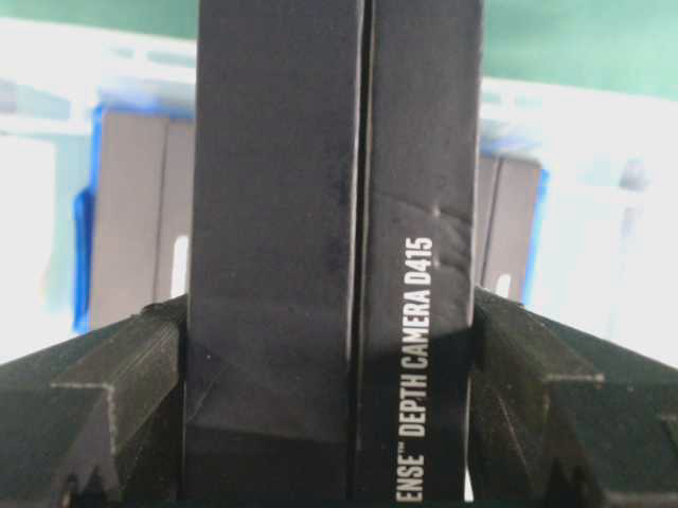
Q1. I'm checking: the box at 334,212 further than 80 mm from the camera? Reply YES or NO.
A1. YES.

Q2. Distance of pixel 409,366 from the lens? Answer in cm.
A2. ~10.5 cm.

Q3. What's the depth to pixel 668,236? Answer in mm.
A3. ~296 mm.

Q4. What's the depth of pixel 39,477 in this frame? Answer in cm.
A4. ~7.7 cm.

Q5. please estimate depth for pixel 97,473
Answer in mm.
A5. ~80 mm.

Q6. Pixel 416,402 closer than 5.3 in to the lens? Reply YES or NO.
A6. YES.

